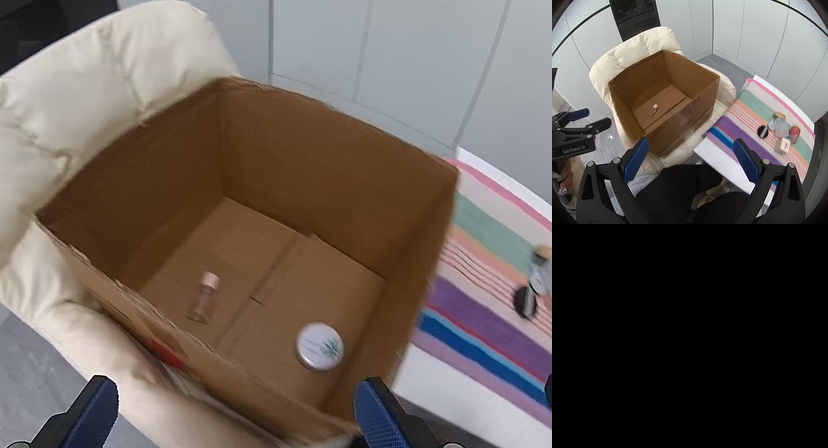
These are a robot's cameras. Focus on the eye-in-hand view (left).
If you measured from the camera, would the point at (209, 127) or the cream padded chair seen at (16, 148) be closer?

cream padded chair seen at (16, 148)

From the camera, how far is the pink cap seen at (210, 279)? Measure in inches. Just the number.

16.3

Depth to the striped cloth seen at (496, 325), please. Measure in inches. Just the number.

15.3

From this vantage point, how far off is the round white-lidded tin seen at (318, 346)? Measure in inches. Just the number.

14.8

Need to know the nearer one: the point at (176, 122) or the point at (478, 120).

point at (176, 122)

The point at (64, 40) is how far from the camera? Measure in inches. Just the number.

13.4

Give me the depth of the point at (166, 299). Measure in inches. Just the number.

16.4

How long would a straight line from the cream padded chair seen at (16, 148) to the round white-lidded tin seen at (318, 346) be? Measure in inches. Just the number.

16.6

